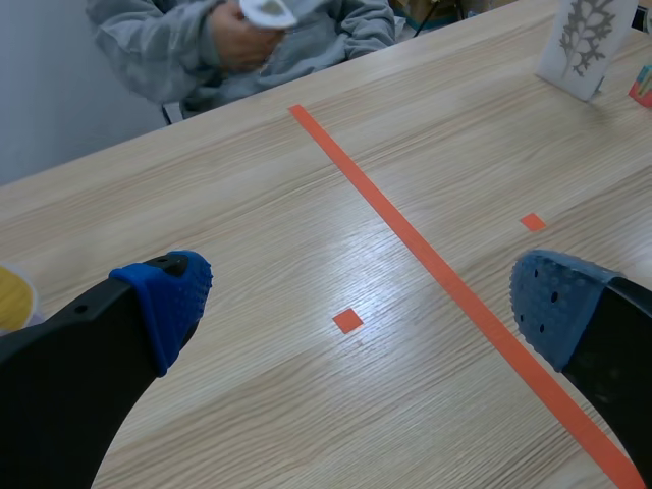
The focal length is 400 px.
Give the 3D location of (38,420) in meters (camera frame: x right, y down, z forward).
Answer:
(-0.046, 0.026, 0.062)

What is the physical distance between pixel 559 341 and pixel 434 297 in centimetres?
27.0

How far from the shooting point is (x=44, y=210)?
0.473 meters

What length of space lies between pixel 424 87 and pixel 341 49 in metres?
0.309

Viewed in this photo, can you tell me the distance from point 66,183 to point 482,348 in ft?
1.694

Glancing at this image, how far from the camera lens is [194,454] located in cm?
29.8

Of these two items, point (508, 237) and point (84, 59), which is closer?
point (508, 237)

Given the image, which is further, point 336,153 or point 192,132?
point 192,132

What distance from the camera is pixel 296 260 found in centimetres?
40.0

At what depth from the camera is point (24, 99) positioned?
826mm

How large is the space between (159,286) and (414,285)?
0.306m

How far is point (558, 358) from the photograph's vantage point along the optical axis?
0.315 feet

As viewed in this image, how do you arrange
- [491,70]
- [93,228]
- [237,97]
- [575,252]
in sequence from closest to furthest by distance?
[575,252], [93,228], [491,70], [237,97]

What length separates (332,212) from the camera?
43.5 cm

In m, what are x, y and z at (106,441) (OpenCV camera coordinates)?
(-0.044, 0.037, 0.078)

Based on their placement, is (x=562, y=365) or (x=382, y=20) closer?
(x=562, y=365)

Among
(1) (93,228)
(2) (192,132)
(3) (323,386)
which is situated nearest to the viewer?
(3) (323,386)

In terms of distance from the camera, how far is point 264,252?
1.340 feet

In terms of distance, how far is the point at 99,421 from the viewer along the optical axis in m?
0.075

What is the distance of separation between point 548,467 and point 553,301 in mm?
246

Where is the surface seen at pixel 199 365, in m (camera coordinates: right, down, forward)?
(-0.111, 0.096, 0.340)

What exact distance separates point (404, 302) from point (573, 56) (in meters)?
0.412

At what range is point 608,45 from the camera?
0.466 meters
